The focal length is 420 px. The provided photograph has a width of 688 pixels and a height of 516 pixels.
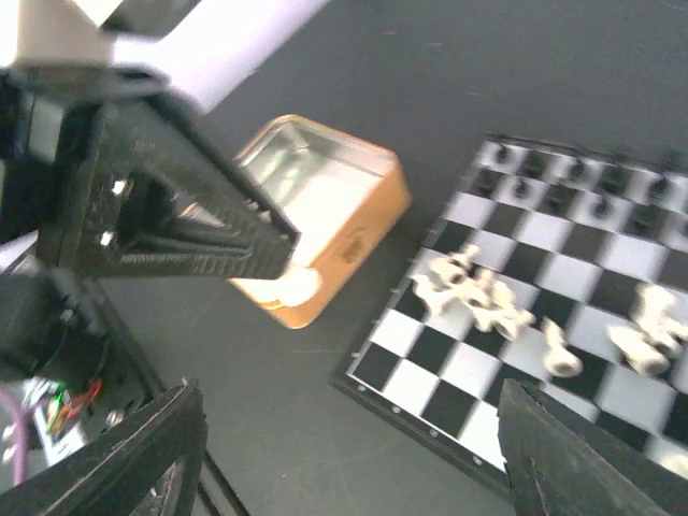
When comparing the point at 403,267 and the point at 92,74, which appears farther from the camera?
the point at 403,267

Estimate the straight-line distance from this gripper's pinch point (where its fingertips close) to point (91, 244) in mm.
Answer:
111

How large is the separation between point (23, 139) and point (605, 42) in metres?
0.52

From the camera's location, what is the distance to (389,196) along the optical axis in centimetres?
39.0

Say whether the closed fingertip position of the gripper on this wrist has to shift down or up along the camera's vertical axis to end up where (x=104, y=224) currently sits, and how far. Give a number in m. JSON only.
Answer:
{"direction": "up", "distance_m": 0.046}

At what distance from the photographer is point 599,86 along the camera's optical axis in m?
0.41

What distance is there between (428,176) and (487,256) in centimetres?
12.3

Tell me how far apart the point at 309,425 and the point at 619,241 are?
277mm

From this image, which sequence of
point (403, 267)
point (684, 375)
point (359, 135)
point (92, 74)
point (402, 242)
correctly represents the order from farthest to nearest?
point (359, 135), point (402, 242), point (403, 267), point (684, 375), point (92, 74)

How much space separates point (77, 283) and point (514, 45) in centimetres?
61.6

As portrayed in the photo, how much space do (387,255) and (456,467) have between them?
18.9 cm

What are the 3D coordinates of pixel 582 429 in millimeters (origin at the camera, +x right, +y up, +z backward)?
(39, -27, -67)

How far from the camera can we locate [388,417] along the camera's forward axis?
30.6 cm

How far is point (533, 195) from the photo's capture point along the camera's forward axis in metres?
0.35

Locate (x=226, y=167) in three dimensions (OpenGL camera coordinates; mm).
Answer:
(-45, 36, -165)

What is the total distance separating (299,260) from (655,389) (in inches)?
12.00

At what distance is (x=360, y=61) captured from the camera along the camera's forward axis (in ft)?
1.91

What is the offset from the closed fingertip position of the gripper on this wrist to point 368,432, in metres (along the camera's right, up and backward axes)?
(0.019, -0.099, -0.225)

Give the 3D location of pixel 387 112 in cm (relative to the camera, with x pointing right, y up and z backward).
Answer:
(5.8, 17.7, -50.5)

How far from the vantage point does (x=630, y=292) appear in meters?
0.29

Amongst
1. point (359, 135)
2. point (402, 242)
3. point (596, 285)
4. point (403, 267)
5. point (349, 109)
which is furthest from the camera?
point (349, 109)

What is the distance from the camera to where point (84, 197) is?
0.14m

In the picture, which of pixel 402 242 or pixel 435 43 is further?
pixel 435 43

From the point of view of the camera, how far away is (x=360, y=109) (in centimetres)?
52.7

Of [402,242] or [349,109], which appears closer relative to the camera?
[402,242]

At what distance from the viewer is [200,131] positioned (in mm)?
164

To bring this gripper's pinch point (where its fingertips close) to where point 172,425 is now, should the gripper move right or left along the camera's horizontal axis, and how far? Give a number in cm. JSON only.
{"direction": "left", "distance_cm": 3.4}
